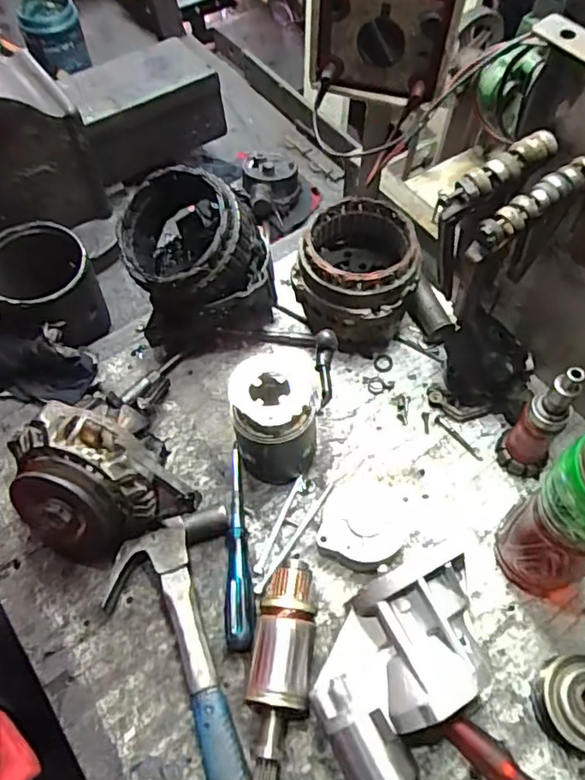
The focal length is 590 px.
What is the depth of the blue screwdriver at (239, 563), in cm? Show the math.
Edge pixels: (236, 445), (235, 653)
Real size parallel to the image plane ≈ 19.7 cm
Size in pixels = sqrt((236 - 235)^2 + (653 - 445)^2) = 208 px
Distance from the camera = focal length * real size / size in pixels = 590 * 19.7 / 208 = 55.9 cm
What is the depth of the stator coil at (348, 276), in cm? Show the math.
Edge pixels: (361, 197), (361, 355)
Real size parallel to the image plane ≈ 17.6 cm
Size in pixels = 355 - 197 = 158 px
Distance from the camera = focal length * real size / size in pixels = 590 * 17.6 / 158 = 65.7 cm
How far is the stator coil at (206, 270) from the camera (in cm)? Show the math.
Edge pixels: (167, 168), (213, 340)
Real size parallel to the image plane ≈ 19.3 cm
Size in pixels = sqrt((213 - 167)^2 + (340 - 168)^2) = 178 px
Distance from the camera = focal length * real size / size in pixels = 590 * 19.3 / 178 = 64.0 cm
